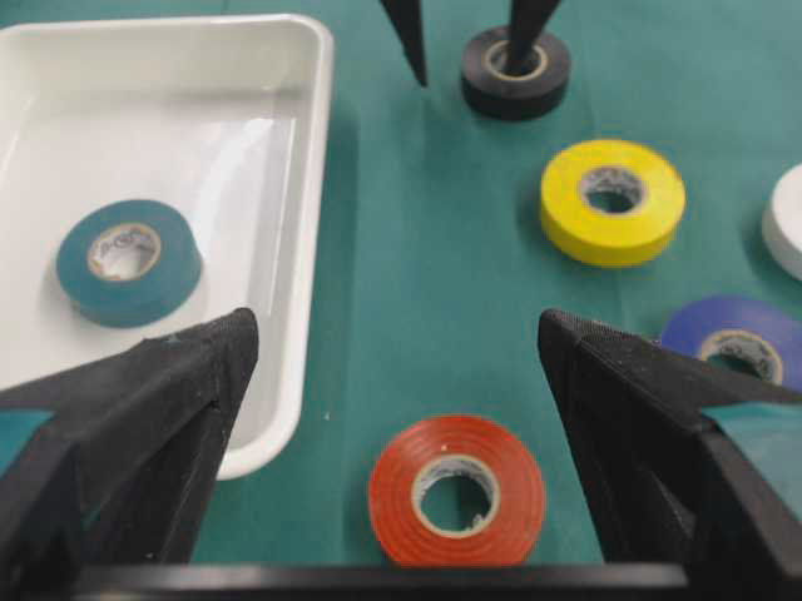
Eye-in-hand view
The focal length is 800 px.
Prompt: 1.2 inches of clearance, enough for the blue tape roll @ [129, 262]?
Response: Nope.

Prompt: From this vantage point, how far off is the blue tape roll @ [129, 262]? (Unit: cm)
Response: 42.9

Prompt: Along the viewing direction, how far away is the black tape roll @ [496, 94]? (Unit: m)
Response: 0.469

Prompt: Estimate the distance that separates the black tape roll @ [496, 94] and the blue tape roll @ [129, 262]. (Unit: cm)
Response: 23.0

